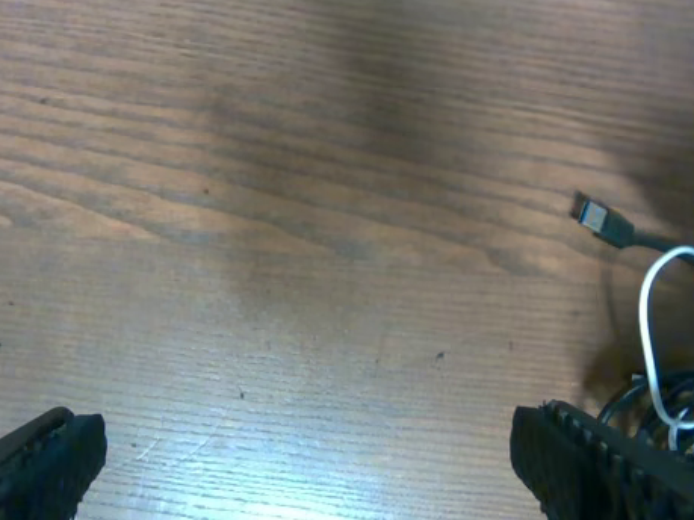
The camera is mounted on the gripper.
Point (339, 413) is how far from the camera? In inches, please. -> 9.4 in
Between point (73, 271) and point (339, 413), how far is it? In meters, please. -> 0.148 m
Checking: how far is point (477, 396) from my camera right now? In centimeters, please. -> 24.8 cm
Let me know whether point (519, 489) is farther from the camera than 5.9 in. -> yes
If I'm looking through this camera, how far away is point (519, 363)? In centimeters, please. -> 25.3 cm
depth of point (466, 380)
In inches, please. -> 9.8 in
